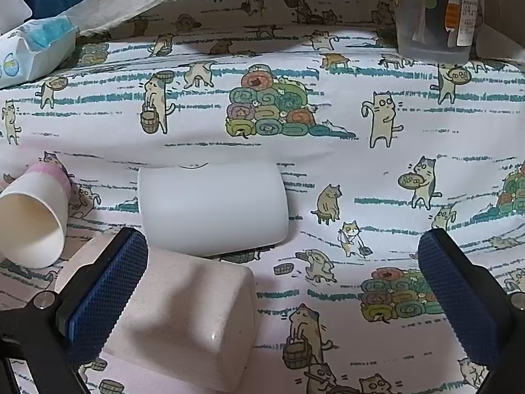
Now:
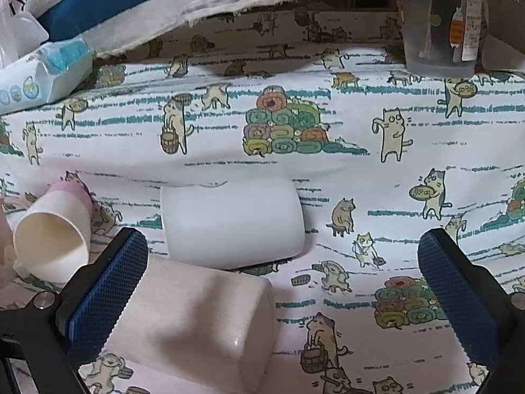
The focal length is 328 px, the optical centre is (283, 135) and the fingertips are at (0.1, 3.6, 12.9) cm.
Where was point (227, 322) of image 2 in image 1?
[206, 314]
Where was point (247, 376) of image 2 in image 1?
[226, 372]
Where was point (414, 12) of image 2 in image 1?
out of view
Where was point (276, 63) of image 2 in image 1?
[263, 43]
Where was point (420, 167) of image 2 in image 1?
[410, 154]
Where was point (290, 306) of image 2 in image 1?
[272, 296]
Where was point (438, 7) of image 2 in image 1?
out of view
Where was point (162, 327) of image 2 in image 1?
[138, 318]
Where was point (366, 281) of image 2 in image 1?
[353, 271]
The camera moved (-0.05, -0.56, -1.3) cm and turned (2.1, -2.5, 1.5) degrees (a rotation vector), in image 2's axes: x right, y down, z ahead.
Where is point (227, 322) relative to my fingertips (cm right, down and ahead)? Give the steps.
In image 1: (206, 314)
Lens distortion: too large to triangulate
Estimated depth: about 14.4 cm
Right of the camera: about -2.8 cm
Down from the camera: about 9.4 cm
Offset = (right, down, depth) - fingertips = (-2.8, 9.4, 14.4) - (0.1, 3.6, 12.9) = (-2.9, 5.8, 1.5) cm
Between the fingers? no
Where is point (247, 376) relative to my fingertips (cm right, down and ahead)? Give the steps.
In image 1: (226, 372)
Lens distortion: too large to triangulate
Estimated depth: about 14.1 cm
Right of the camera: about -2.0 cm
Down from the camera: about 13.0 cm
Offset = (right, down, depth) - fingertips = (-2.0, 13.0, 14.1) - (0.1, 3.6, 12.9) = (-2.1, 9.4, 1.2) cm
Between the fingers? no
